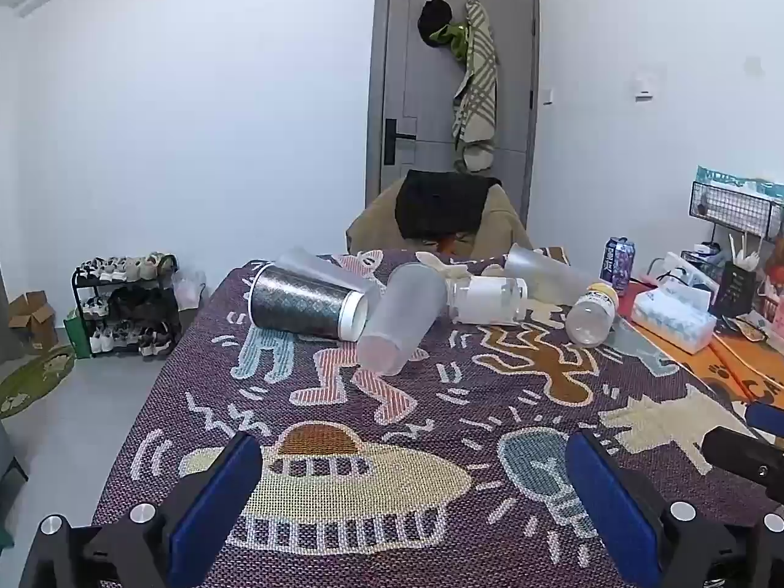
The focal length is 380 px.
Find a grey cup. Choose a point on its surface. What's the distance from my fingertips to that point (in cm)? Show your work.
Where the fingertips would meet: at (411, 426), depth ≈ 13.1 cm
Grey cup: at (547, 275), depth ≈ 60.2 cm
Forward = object depth − fingertip depth = 60.2 − 13.1 = 47.1 cm
Right of the fingertips ≈ 22.8 cm
Down from the fingertips ≈ -12.2 cm
Total distance = √(forward² + right² + down²) = √(47.1² + 22.8² + (-12.2)²) = 53.7 cm
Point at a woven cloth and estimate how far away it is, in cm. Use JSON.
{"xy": [443, 413], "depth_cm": 35.4}
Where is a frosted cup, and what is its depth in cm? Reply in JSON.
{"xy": [403, 318], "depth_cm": 42.7}
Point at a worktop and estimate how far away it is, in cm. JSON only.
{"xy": [351, 585], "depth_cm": 19.2}
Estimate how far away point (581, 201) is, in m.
1.500
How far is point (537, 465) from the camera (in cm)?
29.4
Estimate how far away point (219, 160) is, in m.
1.547
